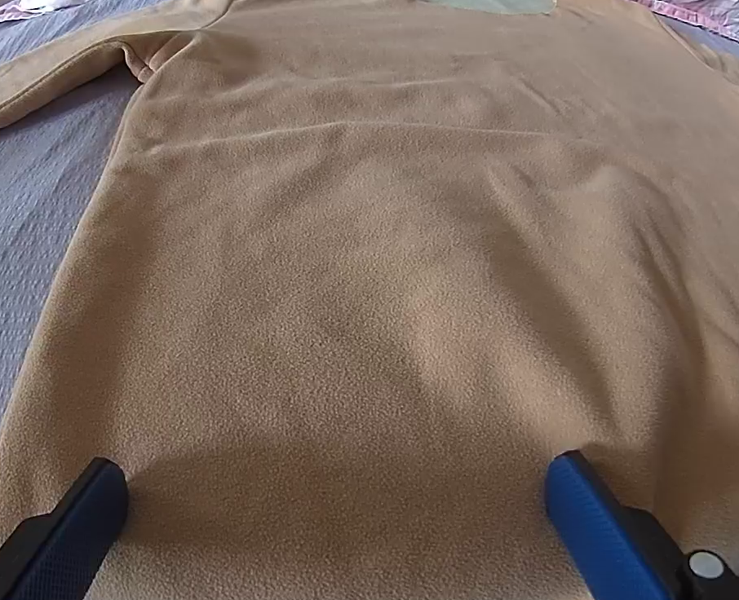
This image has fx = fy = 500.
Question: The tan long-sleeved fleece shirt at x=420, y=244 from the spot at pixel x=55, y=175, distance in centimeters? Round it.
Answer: about 16 centimeters

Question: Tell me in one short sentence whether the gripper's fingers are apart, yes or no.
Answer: Yes, there is a wide gap between the gripper's fingers.

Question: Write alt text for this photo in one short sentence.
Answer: A tan long-sleeved top lies spread out on a grey sheet, with two blue gripper fingers in front of it.

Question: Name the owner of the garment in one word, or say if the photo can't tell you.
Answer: Unknown

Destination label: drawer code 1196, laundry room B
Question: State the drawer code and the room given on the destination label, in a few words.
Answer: Drawer code 1196, laundry room B

